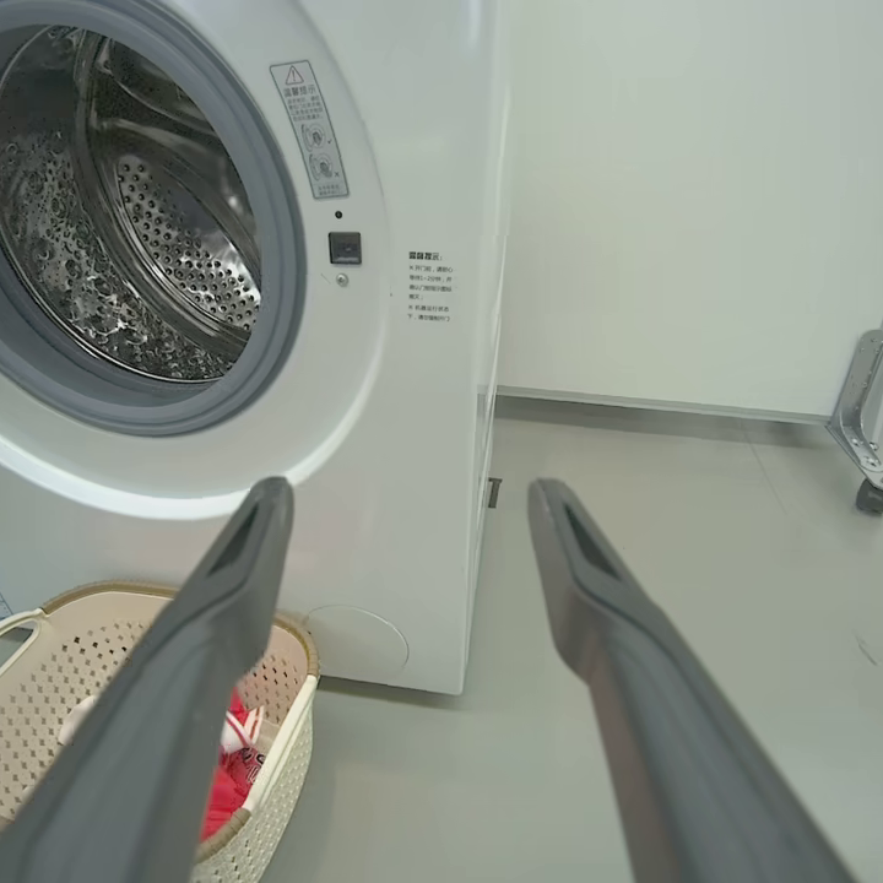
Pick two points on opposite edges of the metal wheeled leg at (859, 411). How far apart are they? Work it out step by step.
Real size ≈ 26.1 cm
Opposite edges: (854, 351), (870, 513)
Size in the image = √((870 - 854)² + (513 - 351)²) = 163 px
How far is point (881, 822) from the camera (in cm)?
51.2
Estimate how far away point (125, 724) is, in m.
0.064
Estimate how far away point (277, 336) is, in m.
0.447
